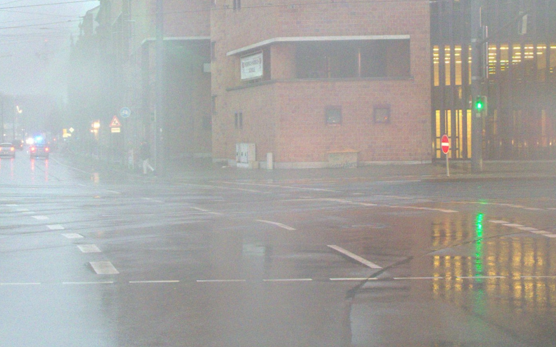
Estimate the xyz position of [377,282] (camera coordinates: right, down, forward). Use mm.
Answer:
(1061, 1155, 14286)

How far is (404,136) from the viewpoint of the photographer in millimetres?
66414

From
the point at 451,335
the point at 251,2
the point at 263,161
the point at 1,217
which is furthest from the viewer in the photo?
the point at 251,2

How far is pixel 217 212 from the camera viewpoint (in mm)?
27789

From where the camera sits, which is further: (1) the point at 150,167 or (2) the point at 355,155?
(1) the point at 150,167

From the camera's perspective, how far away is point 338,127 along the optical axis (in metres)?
66.6

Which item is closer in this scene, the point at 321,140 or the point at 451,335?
the point at 451,335

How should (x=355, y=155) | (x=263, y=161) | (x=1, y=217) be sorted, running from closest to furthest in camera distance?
(x=1, y=217), (x=355, y=155), (x=263, y=161)

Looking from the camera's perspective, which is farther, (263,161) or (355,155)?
(263,161)

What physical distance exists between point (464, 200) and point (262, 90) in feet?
139

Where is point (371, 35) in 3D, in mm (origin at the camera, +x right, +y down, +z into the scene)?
(4653, -6808, 66403)

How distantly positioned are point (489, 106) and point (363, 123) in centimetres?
966

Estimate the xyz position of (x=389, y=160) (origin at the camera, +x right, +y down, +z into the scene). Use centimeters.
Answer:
(557, -64, 6656)

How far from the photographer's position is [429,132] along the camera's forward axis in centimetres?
6635

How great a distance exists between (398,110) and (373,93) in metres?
2.01

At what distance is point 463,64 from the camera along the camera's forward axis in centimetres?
6614

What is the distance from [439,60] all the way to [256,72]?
12143mm

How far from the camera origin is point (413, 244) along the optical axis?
218 ft

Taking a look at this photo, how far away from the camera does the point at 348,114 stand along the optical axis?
6678cm

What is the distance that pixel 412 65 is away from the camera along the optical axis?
68.2 meters

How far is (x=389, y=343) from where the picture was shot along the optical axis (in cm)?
992

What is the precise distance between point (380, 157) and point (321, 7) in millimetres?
7998

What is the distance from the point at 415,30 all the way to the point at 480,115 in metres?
5.26
